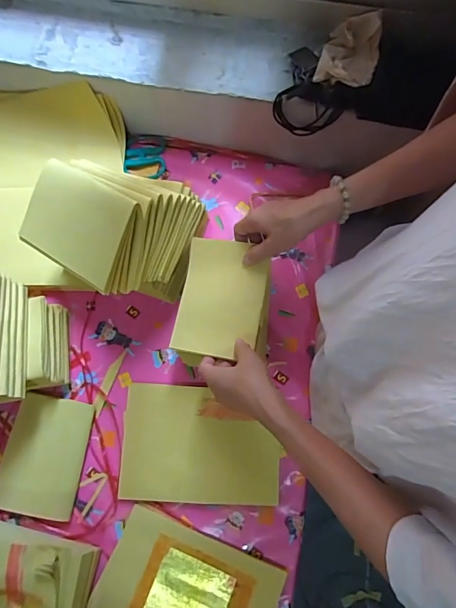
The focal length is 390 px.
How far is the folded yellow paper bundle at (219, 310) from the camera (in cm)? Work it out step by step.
Edge pixels: (195, 238), (195, 366)
Physical size ≈ 17.4 cm
Size in pixels = 366 - 238 = 128 px
Depth = focal length * physical size / size in pixels = 390 * 17.4 / 128 = 53.0 cm
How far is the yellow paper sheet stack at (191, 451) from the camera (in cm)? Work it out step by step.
Edge pixels: (122, 452), (284, 452)
Physical size ≈ 23.8 cm
Size in pixels = 284 - 122 = 162 px
Depth = focal length * physical size / size in pixels = 390 * 23.8 / 162 = 57.3 cm
